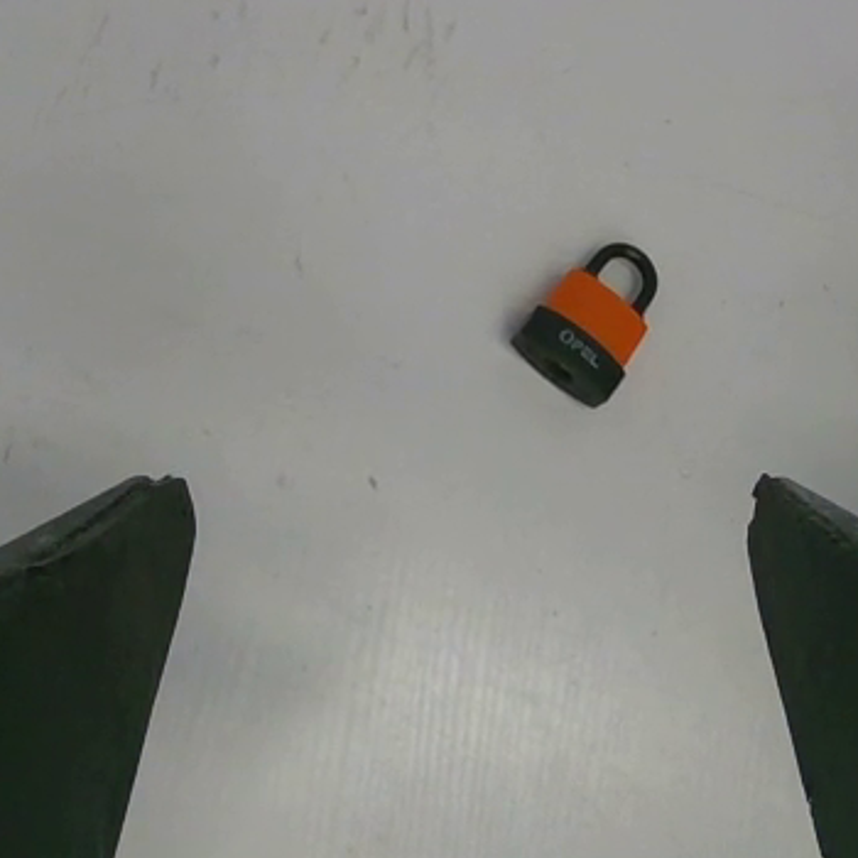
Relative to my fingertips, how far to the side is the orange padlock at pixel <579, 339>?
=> 0.044 m to the right
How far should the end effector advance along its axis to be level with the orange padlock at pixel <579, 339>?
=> 0.178 m
